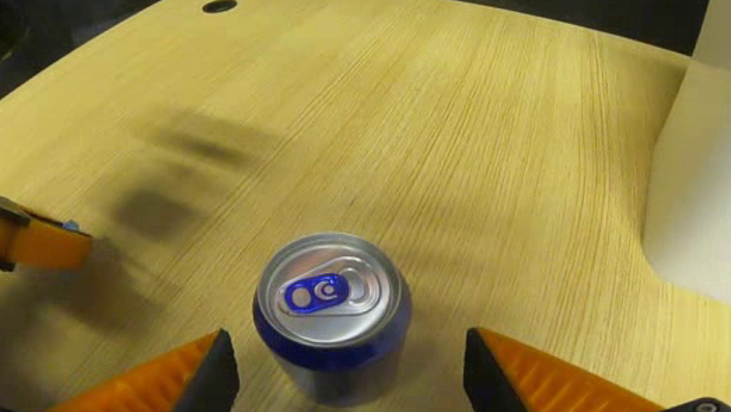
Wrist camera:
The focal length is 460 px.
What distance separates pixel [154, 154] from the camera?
35.4 cm
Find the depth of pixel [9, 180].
33.0 cm
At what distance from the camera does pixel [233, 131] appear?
37.5 cm
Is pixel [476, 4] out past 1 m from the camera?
nope
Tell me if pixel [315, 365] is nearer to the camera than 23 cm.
yep
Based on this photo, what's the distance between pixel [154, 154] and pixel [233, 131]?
7.4 cm
